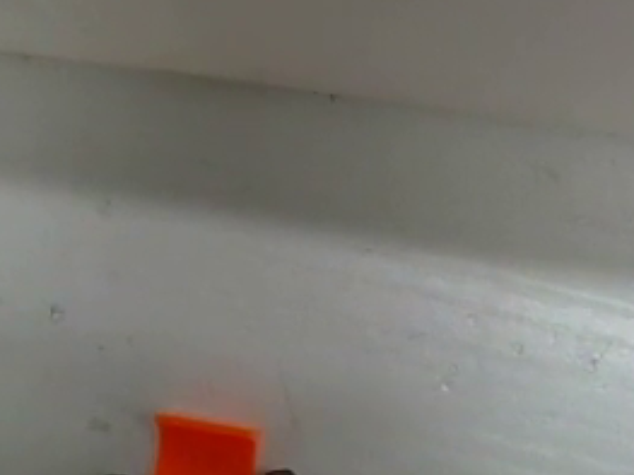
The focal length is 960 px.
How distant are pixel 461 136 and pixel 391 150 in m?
0.01

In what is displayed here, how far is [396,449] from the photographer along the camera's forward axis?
14.8 cm

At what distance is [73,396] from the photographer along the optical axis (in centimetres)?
15.3

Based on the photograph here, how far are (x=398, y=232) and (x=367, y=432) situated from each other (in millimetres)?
32

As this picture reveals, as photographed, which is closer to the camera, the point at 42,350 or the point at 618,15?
the point at 618,15

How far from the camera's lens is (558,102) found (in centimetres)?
13.7

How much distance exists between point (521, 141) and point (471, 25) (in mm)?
48

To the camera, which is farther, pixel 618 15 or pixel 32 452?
pixel 32 452

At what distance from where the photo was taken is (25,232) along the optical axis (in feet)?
0.52

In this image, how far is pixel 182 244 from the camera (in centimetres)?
15.6

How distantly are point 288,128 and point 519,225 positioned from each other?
3.9cm

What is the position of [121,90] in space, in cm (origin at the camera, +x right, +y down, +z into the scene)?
(-3.2, -2.4, 16.0)

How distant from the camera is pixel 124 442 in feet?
0.50

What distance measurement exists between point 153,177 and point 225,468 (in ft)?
0.16

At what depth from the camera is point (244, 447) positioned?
0.15 m

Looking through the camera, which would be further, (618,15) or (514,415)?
(514,415)

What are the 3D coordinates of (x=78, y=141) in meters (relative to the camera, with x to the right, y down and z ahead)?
(-0.040, -0.016, 0.160)

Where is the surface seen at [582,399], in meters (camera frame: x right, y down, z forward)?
(0.040, 0.025, 0.148)

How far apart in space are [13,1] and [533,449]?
0.10m

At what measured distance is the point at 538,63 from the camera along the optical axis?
11.9cm

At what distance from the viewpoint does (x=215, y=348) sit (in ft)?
0.50
